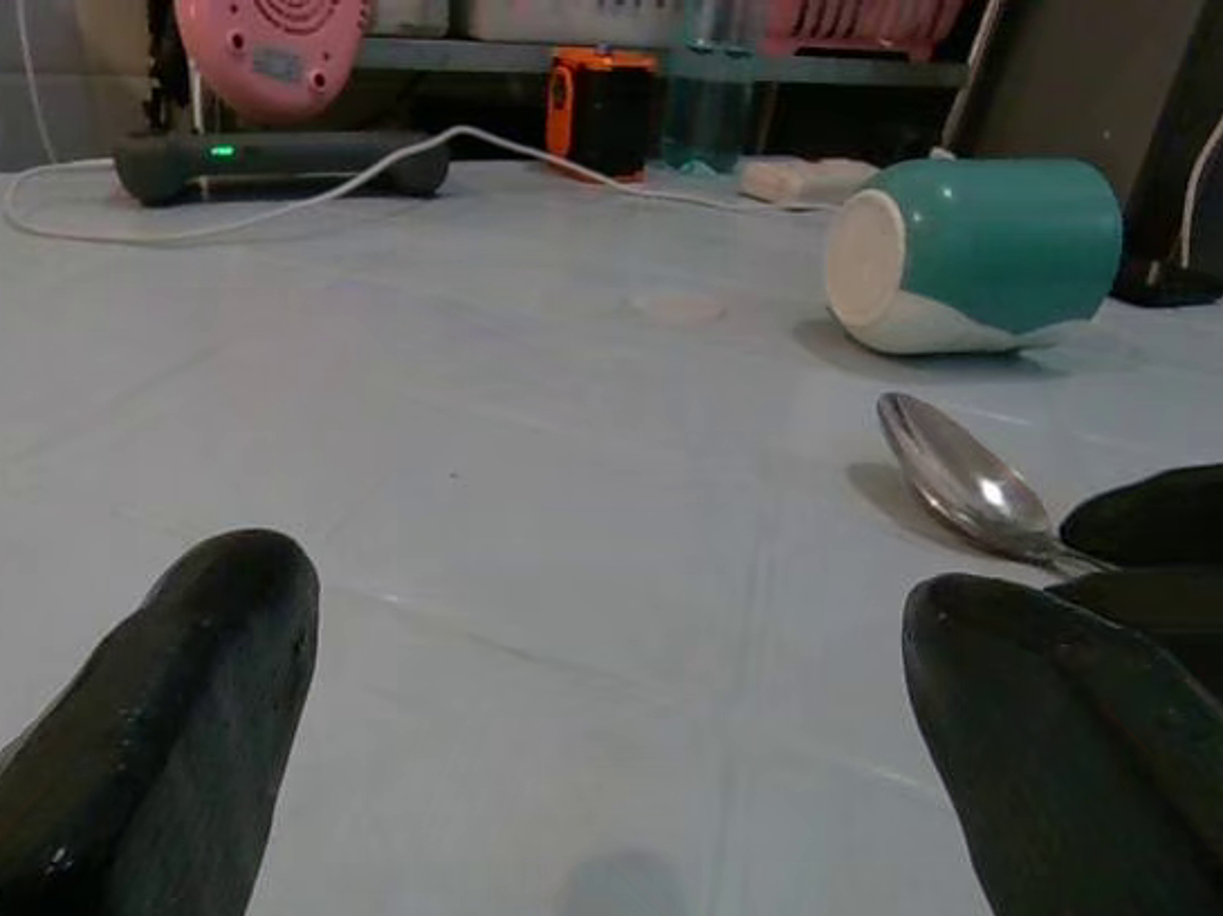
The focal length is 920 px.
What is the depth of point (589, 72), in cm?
64.7
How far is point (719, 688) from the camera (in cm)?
20.9
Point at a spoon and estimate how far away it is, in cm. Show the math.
Pixel: (957, 477)
Edges: (958, 530), (1009, 468)
Span in the image = √((1009 - 958)² + (530 - 468)²) = 80 px
Actual span ≈ 2.4 cm
Depth = focal length × actual span / span in the image = 920 × 2.4 / 80 = 27.6 cm
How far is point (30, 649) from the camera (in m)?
0.21
